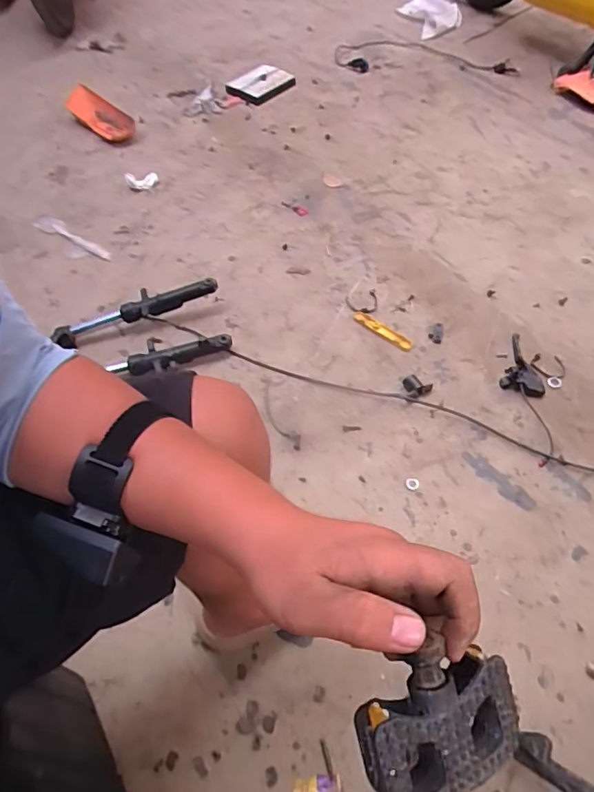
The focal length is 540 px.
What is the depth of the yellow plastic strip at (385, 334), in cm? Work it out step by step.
Edges: (353, 312), (410, 349)
Real size ≈ 15.0 cm
Apparent size = √((410 − 353)² + (349 − 312)²) = 68 px
Depth = focal length × real size ÷ apparent size = 540 × 15.0 ÷ 68 = 119.1 cm
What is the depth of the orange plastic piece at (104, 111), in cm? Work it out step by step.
Edges: (69, 94), (132, 138)
Real size ≈ 22.8 cm
Apparent size = √((132 − 69)² + (138 − 94)²) = 77 px
Depth = focal length × real size ÷ apparent size = 540 × 22.8 ÷ 77 = 159.9 cm
